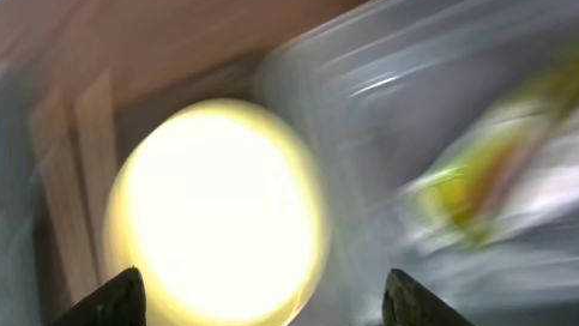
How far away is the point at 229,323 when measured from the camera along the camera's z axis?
30.4 cm

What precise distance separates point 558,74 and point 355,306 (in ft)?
0.600

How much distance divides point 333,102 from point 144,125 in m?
0.177

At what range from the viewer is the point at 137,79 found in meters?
0.353

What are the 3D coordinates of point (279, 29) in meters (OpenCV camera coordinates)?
(-0.008, -0.103, 0.300)

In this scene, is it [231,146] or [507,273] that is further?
[231,146]

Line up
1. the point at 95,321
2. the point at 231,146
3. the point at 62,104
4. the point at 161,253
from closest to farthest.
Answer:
the point at 95,321, the point at 231,146, the point at 161,253, the point at 62,104

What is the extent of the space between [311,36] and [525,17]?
0.436 feet

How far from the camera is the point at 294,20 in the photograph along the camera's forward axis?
0.295 meters

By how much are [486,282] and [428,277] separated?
0.105ft

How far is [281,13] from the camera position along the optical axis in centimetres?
30.0

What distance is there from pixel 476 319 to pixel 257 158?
176 millimetres

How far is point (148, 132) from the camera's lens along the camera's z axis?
1.128 feet

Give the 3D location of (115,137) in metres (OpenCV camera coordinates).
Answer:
(-0.167, -0.025, 0.360)

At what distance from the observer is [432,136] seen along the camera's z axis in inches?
9.47

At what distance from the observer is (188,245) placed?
32.1cm

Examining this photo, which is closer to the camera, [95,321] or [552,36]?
[95,321]

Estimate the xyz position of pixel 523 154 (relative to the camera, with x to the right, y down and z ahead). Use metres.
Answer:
(0.125, -0.005, 0.218)

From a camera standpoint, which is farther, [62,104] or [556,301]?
[62,104]

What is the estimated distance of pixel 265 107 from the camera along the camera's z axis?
0.982ft

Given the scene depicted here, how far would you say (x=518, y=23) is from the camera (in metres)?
0.235

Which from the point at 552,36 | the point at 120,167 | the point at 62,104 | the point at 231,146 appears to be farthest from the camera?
the point at 62,104

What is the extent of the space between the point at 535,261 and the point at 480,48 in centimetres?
12.8
